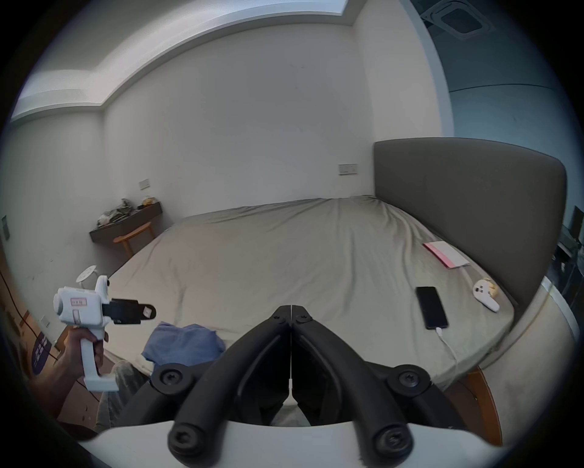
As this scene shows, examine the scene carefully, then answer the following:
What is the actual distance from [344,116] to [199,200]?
1.597m

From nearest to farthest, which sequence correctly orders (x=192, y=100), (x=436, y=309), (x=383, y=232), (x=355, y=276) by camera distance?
(x=436, y=309) → (x=355, y=276) → (x=383, y=232) → (x=192, y=100)

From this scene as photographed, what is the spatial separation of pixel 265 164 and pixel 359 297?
52.22 inches

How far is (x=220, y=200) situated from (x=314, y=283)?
4.459 feet

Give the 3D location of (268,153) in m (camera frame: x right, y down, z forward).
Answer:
(-0.207, -0.708, 1.395)

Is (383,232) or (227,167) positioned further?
(227,167)

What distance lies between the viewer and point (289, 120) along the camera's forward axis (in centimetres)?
127.2

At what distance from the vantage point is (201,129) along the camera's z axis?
4.190ft

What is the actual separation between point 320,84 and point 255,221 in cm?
131.4

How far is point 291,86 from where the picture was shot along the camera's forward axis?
1.132m

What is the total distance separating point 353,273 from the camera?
1.936ft

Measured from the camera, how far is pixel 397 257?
2.055 feet

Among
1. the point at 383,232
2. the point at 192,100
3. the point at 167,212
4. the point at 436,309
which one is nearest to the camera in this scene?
the point at 436,309

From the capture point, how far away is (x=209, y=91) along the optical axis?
111.4 centimetres

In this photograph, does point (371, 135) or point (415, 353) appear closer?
point (415, 353)

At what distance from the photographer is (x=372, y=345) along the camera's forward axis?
13.25 inches

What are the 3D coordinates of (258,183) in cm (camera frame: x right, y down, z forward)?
(-30.1, -46.3, 150.8)

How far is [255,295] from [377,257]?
49.9cm

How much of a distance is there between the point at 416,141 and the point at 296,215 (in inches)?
36.47

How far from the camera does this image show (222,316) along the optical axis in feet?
1.562

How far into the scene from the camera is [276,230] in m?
1.012

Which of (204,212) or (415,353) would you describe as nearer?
(415,353)

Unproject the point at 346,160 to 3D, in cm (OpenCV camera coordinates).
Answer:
(48.7, -66.3, 140.8)
